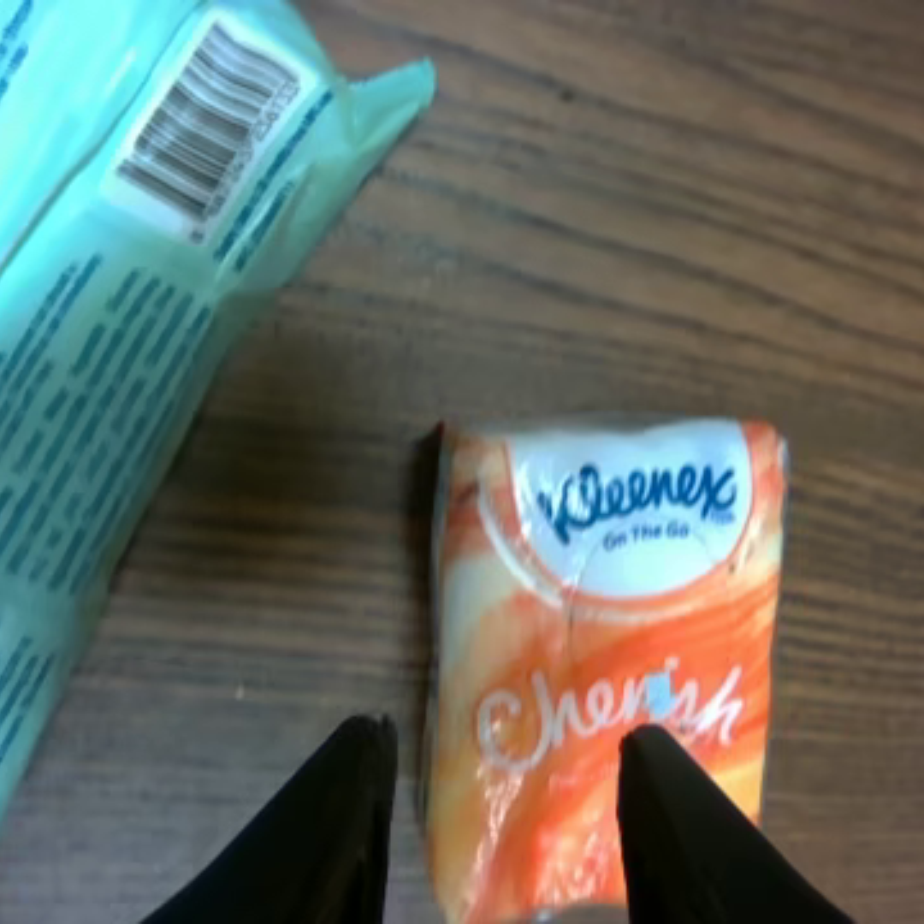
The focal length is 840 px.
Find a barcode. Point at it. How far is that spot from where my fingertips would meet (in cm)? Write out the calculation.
Where the fingertips would meet: at (512, 764), depth ≈ 9.5 cm
Barcode: at (232, 88), depth ≈ 10.6 cm
Ahead = object depth − fingertip depth = 10.6 − 9.5 = 1.1 cm
Right of the fingertips ≈ -3.6 cm
Down from the fingertips ≈ -8.2 cm
Distance = √(ahead² + right² + down²) = √(1.1² + (-3.6)² + (-8.2)²) = 9.0 cm
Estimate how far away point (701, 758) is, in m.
0.127
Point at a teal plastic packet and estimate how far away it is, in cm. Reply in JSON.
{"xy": [26, 183], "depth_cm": 9.9}
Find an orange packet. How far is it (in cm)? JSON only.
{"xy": [609, 537], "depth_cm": 11.7}
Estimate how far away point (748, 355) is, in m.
0.152
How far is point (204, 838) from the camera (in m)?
0.134
